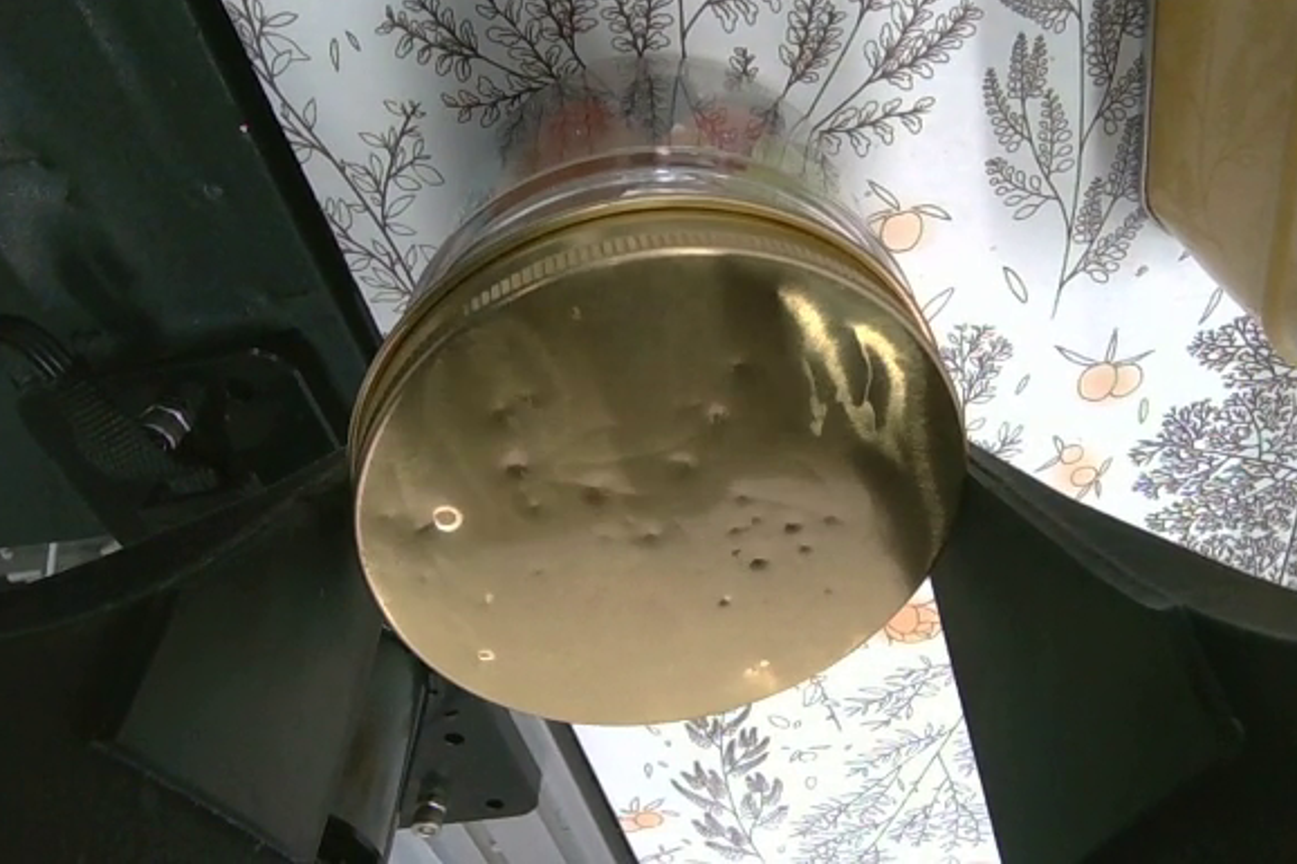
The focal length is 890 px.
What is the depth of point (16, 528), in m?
0.228
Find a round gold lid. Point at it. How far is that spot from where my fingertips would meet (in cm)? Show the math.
Where the fingertips would meet: pixel (663, 449), depth ≈ 14.9 cm
Round gold lid: pixel (658, 458), depth ≈ 11.1 cm
Ahead = object depth - fingertip depth = 11.1 - 14.9 = -3.8 cm
Right of the fingertips ≈ 0.0 cm
Down from the fingertips ≈ -0.4 cm
Straight-line distance = √(ahead² + right² + down²) = √((-3.8)² + 0.0² + (-0.4)²) = 3.8 cm
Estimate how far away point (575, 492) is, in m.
0.112
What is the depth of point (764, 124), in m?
0.153
